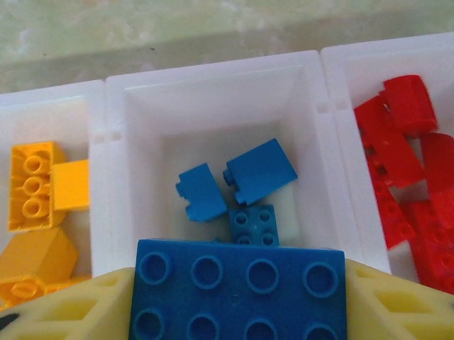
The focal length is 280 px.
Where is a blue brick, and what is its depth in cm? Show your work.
Pixel: (197, 187)
Edges: (189, 170), (210, 219)
Size in the image = √((210 - 189)² + (219 - 170)²) = 53 px
Real size ≈ 3.3 cm
Depth = focal length · real size / size in the image = 280 · 3.3 / 53 = 17.4 cm
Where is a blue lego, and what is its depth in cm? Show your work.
Pixel: (206, 290)
Edges: (133, 289), (345, 289)
Size in the image = 345 - 133 = 212 px
Real size ≈ 6.2 cm
Depth = focal length · real size / size in the image = 280 · 6.2 / 212 = 8.2 cm
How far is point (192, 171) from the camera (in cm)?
17.1
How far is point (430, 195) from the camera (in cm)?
16.3
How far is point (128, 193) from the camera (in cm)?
14.1
